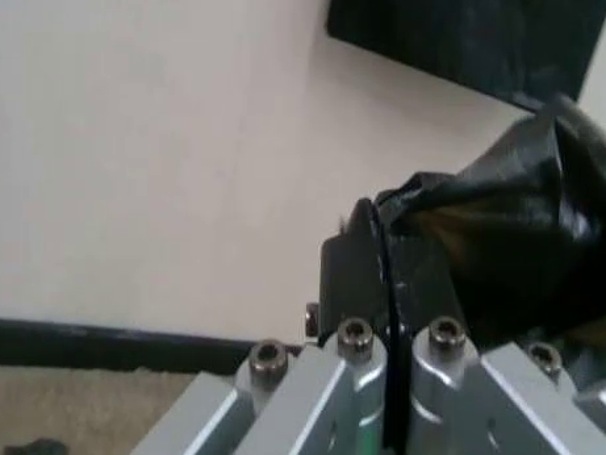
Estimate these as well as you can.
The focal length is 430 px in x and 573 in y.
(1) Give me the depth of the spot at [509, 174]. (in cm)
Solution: 12.7
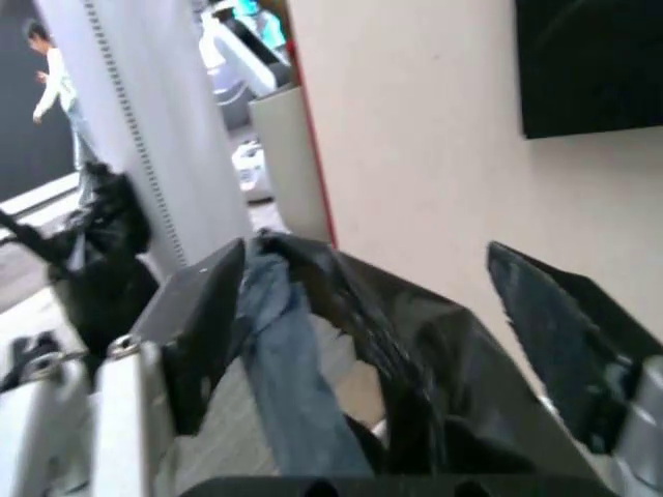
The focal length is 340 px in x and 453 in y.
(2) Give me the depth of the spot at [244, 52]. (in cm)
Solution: 202.1
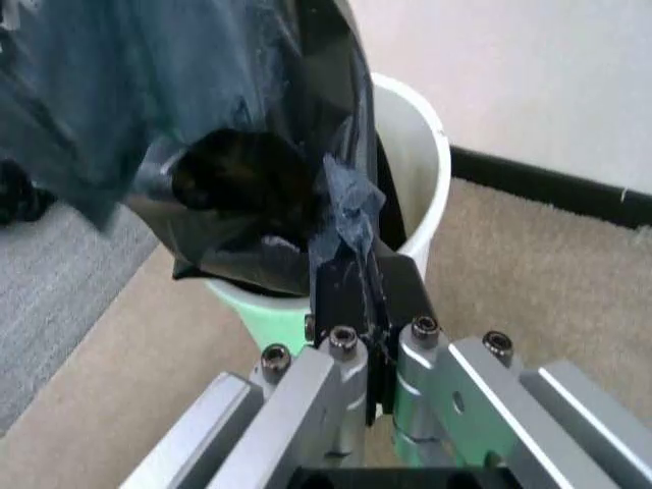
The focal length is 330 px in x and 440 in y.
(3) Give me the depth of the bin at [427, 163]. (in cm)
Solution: 31.9
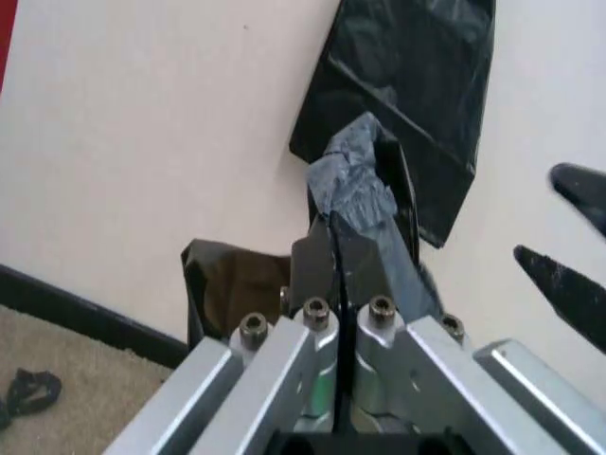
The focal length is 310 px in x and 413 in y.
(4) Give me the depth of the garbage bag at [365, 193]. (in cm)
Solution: 13.7
